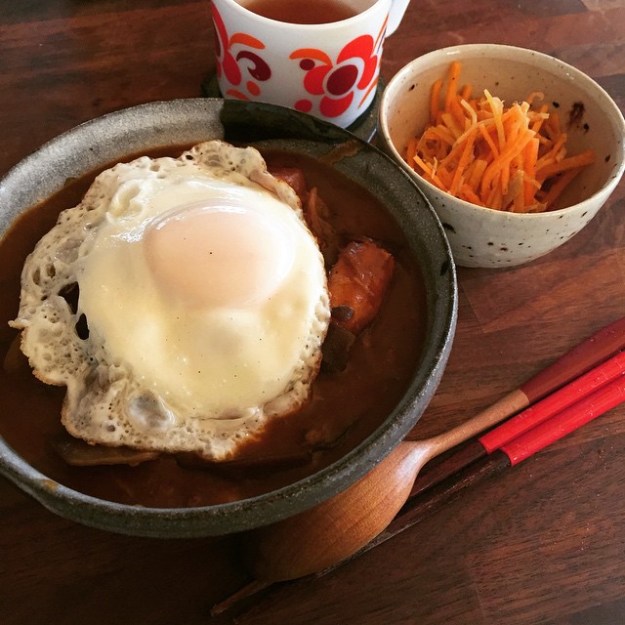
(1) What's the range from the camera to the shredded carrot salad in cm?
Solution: Approximately 38.0 cm.
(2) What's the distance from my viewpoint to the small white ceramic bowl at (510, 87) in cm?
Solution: 41.1 cm or so.
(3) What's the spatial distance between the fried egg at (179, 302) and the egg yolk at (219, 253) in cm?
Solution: Straight line: 2.2 cm.
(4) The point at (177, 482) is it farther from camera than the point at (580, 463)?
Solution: Nope.
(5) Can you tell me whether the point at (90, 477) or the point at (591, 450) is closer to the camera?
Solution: The closer one is the point at (90, 477).
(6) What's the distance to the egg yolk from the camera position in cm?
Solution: Roughly 33.2 cm.
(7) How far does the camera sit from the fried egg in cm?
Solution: 32.7 cm.
